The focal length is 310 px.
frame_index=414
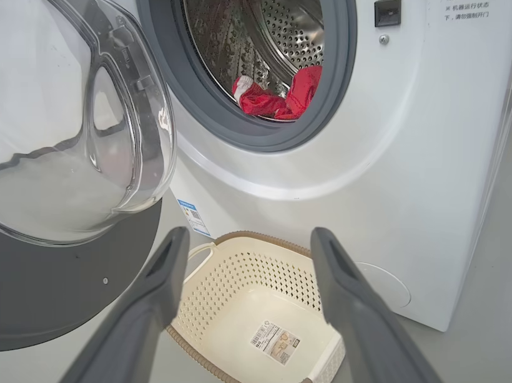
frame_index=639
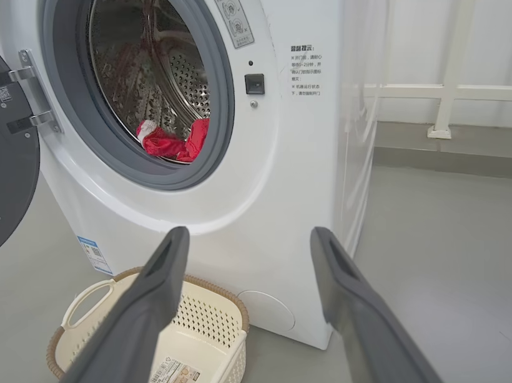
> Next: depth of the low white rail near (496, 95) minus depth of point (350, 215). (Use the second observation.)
0.505 metres.
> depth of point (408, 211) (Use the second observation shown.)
0.915 metres.
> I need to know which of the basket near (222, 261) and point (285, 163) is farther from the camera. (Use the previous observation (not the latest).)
The basket near (222, 261).
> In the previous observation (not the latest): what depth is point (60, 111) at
0.274 metres.
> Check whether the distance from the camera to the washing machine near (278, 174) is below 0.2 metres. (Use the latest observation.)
No.
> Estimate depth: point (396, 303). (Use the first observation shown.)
0.497 metres.
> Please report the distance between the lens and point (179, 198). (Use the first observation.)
0.746 metres.
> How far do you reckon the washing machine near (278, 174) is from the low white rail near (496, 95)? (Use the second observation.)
1.054 metres.
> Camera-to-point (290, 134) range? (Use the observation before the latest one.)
0.437 metres.
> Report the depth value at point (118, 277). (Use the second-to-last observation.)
0.381 metres.
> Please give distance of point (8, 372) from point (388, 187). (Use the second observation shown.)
1.119 metres.
